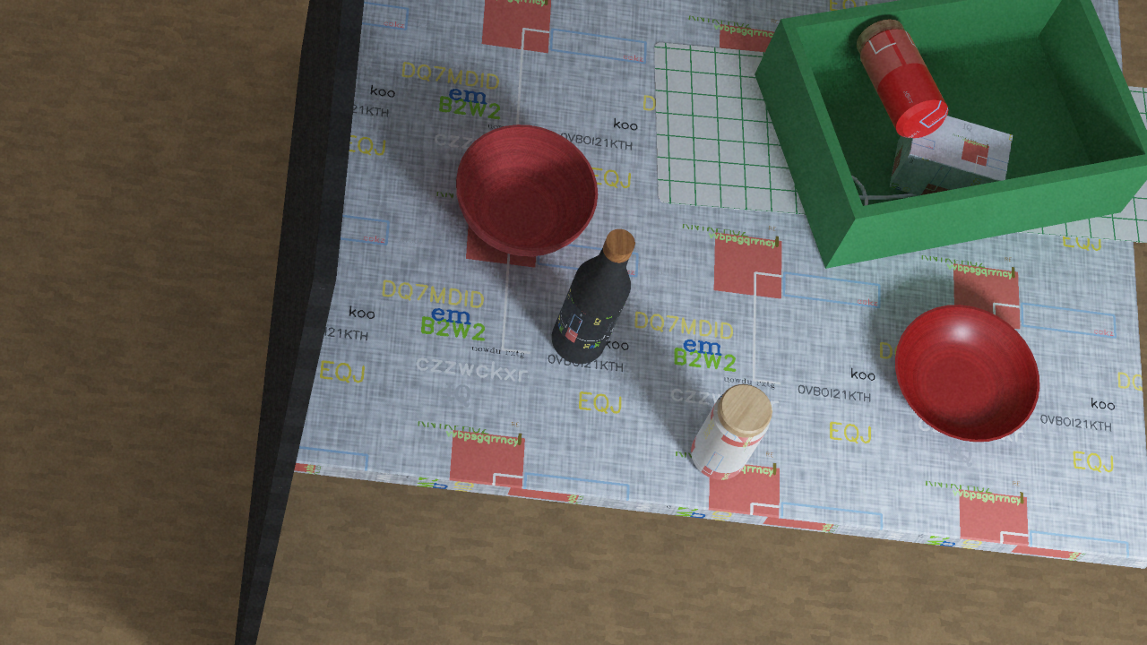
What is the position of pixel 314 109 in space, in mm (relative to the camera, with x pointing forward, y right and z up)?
(2763, -290, 238)

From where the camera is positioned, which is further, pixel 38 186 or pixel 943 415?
pixel 38 186

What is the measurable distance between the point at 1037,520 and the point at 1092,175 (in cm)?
39.5

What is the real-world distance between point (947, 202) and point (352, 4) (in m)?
0.764

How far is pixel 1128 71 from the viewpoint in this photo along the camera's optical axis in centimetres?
402.3

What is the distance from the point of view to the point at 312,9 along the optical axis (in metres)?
3.398

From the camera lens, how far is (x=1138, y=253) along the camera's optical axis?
3.873 metres

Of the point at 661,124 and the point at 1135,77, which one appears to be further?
the point at 1135,77

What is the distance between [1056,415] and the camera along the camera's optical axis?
277.5 centimetres

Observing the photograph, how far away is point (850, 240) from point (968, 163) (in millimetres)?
171

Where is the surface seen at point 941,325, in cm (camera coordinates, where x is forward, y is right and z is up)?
(277.3, 41.2, -0.4)

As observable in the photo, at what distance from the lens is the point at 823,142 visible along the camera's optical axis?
8.996ft

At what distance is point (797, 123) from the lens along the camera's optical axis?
2.803m

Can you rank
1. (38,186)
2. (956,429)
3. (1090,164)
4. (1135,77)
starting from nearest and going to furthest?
(956,429) < (1090,164) < (38,186) < (1135,77)

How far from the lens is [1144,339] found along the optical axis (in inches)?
149.82

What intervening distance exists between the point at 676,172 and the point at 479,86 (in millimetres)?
245

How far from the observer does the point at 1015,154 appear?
2913 mm
